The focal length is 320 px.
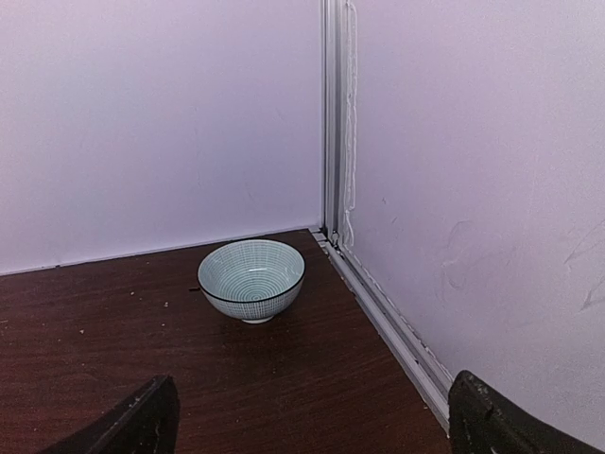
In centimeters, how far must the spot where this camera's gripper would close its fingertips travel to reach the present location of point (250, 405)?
18.4

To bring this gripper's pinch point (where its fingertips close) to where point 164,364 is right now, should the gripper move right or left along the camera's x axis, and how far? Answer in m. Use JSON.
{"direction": "left", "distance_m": 0.141}

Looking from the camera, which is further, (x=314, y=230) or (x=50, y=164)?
(x=314, y=230)

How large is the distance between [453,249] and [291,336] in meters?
0.183

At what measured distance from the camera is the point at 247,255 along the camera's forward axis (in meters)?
0.362

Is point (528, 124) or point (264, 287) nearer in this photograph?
point (528, 124)

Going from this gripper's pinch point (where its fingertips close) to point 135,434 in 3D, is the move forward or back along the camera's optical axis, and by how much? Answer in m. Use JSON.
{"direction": "back", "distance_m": 0.027}

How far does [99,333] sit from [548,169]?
1.473ft

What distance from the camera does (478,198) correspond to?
9.71 inches

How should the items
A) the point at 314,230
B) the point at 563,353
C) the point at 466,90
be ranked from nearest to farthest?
the point at 563,353, the point at 466,90, the point at 314,230

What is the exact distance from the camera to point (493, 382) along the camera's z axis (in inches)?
9.18

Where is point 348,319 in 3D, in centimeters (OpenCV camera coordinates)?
(4.4, 10.2, 33.6)

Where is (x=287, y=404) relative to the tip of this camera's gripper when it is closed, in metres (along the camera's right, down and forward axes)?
(-0.018, 0.097, 0.149)

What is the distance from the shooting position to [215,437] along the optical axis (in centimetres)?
20.8

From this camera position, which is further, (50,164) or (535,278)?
(50,164)

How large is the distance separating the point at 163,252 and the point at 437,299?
0.387 meters

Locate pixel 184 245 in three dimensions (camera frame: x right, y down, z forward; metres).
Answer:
(-0.201, 0.034, 0.501)

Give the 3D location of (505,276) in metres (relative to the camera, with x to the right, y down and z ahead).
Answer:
(0.160, 0.042, 0.224)

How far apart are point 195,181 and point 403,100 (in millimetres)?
316

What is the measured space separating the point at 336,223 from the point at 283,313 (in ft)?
0.780

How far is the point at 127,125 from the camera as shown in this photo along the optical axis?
39.7cm

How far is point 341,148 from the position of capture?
495 mm

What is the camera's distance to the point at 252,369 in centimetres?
27.5

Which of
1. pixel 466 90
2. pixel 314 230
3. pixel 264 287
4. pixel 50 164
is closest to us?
pixel 466 90

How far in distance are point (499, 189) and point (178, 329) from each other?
13.30 inches

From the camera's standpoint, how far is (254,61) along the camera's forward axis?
16.47 inches

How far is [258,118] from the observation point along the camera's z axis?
0.457 metres
